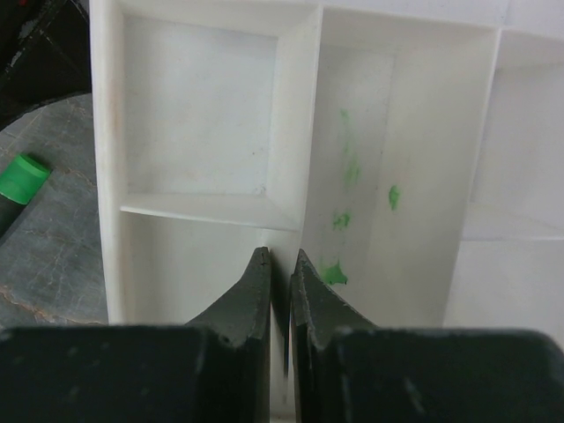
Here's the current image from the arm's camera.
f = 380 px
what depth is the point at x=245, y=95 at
Approx. 16.0 cm.

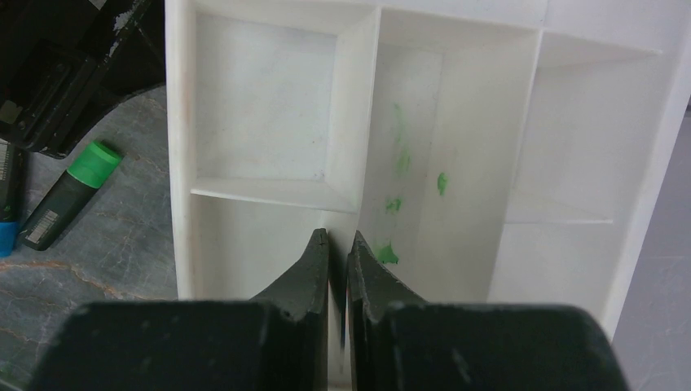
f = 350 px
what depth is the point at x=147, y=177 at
Approx. 32.0 cm.

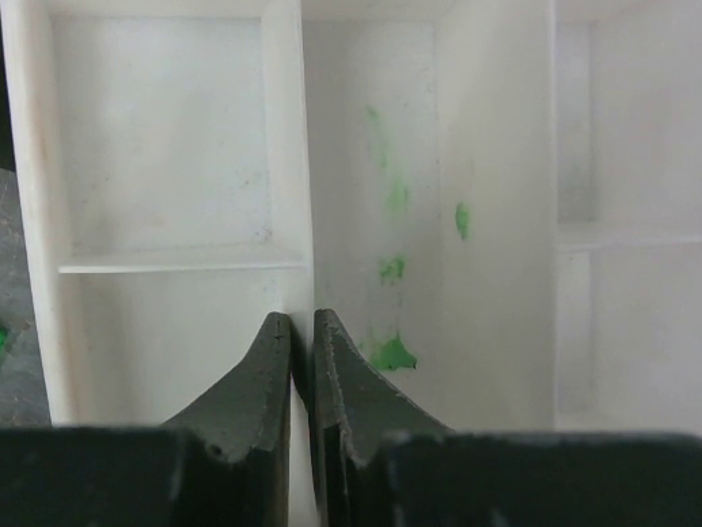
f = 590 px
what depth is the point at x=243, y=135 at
Approx. 16.5 cm.

